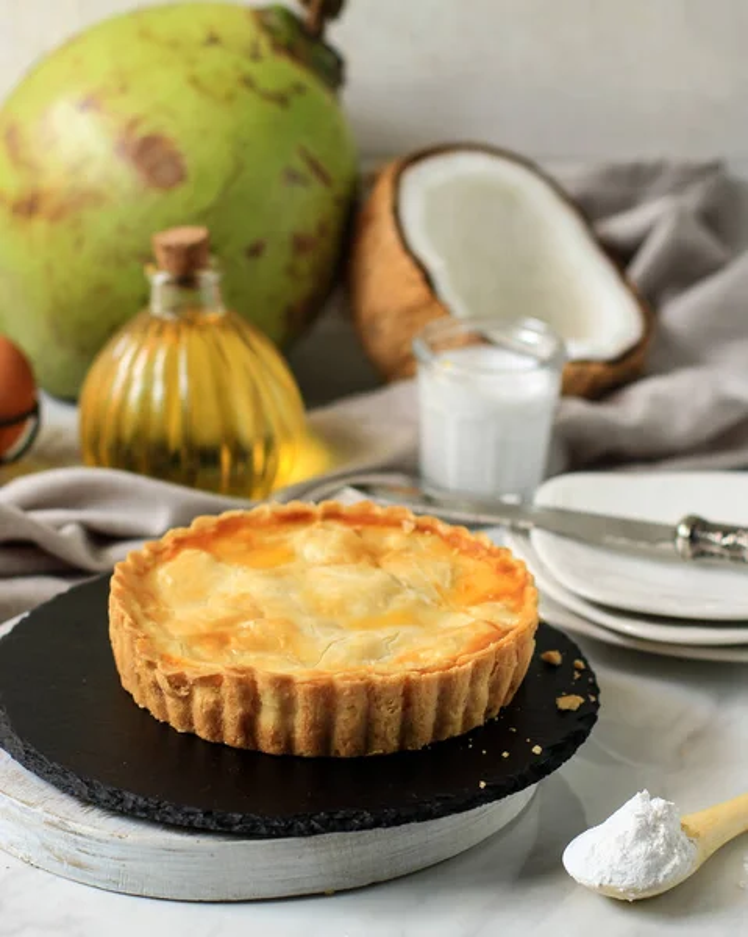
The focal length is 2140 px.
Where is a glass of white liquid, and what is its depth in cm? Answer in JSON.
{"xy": [487, 403], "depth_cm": 90.3}
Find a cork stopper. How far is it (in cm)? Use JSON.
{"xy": [181, 250], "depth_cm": 87.0}
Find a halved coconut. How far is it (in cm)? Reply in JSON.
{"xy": [489, 264], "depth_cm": 105.3}
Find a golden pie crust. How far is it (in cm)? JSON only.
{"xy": [322, 630], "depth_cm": 69.3}
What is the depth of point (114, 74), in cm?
97.3
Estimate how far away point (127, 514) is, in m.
0.861
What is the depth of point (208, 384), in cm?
89.0
